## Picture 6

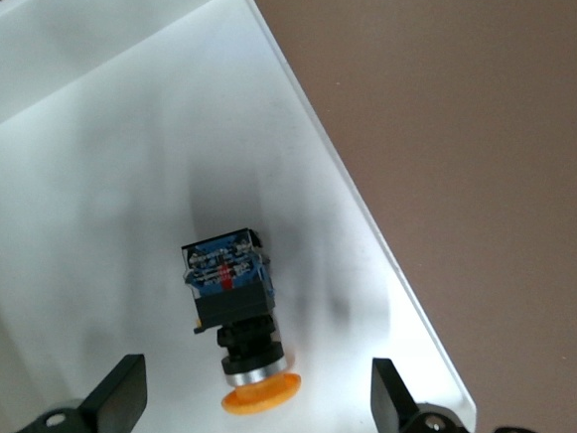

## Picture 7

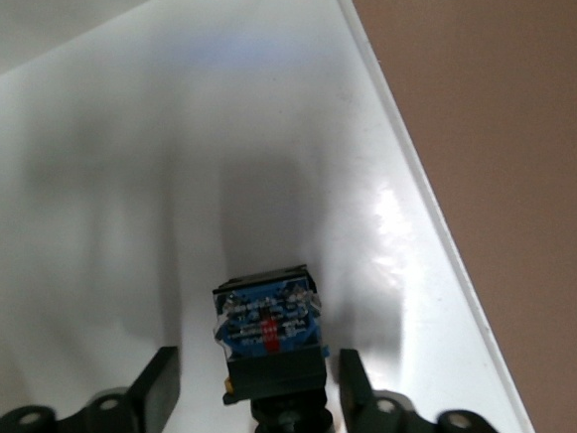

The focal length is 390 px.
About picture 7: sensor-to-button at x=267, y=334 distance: 13.0 centimetres.
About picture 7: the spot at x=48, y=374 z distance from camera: 16.9 centimetres.
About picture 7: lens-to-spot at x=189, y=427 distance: 16.6 centimetres.
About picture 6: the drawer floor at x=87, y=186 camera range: 21.4 centimetres.
